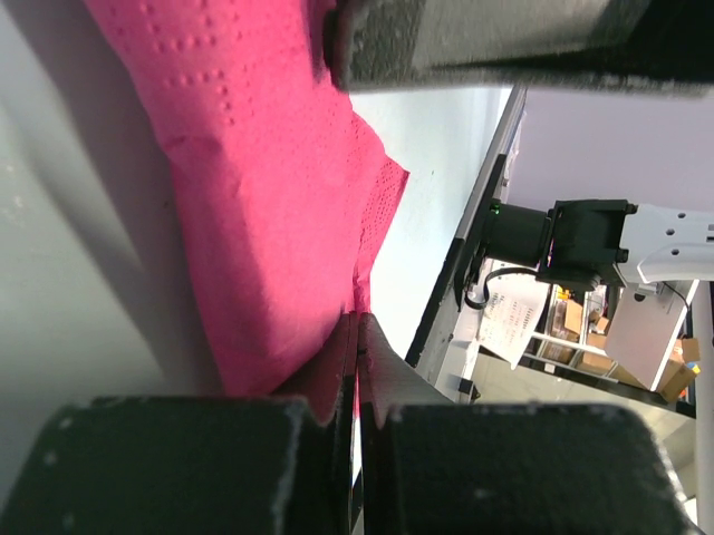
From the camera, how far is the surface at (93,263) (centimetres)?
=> Looks like 6.4 centimetres.
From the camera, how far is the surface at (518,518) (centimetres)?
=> Looks like 3.0 centimetres.
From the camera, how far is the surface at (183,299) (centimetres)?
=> Looks like 8.4 centimetres.
